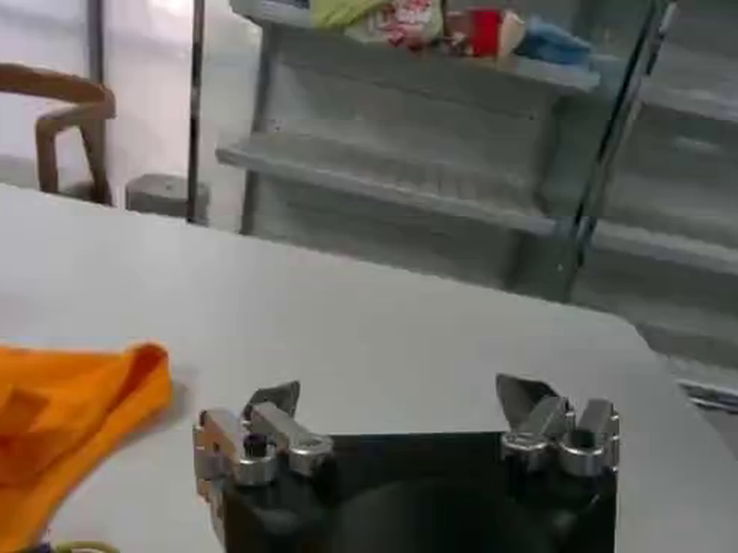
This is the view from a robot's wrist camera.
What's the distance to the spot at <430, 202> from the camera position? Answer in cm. 127.9
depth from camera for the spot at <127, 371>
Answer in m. 0.348
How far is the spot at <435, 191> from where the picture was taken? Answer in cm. 131.6
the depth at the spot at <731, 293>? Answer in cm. 147.1
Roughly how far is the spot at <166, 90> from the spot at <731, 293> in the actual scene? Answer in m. 2.050
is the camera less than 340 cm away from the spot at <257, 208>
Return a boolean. True
